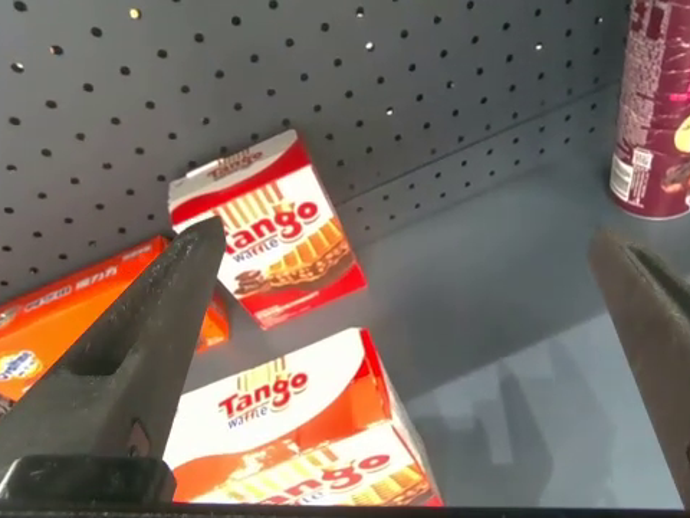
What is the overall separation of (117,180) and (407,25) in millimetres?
230

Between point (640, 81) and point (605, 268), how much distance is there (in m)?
0.248

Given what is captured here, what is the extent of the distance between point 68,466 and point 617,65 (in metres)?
0.460

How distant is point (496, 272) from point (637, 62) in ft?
0.563

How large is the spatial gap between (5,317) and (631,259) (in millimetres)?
415

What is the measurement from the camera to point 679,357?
0.085 m

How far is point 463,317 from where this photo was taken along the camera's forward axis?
0.355 m

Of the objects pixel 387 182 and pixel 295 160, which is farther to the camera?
pixel 387 182

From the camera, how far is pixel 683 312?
0.089 meters

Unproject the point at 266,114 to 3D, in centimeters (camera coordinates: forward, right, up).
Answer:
(34.0, -5.5, 10.3)

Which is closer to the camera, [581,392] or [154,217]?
[581,392]

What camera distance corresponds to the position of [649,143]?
12.35 inches

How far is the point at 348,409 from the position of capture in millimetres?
182

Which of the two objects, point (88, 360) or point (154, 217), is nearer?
point (88, 360)

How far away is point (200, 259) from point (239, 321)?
32.1 cm

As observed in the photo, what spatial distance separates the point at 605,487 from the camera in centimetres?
25.7

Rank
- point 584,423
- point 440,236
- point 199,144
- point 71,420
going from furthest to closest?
point 440,236, point 199,144, point 584,423, point 71,420

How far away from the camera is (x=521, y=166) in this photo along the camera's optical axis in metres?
0.425

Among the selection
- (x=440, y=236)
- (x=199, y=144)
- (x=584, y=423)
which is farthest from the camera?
(x=440, y=236)

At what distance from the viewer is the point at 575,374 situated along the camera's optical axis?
302 mm

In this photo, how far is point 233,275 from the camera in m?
0.356

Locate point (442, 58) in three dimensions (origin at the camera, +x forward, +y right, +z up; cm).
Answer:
(34.3, 7.2, 14.7)

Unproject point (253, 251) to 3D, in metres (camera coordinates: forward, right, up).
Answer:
(0.344, -0.065, 0.006)
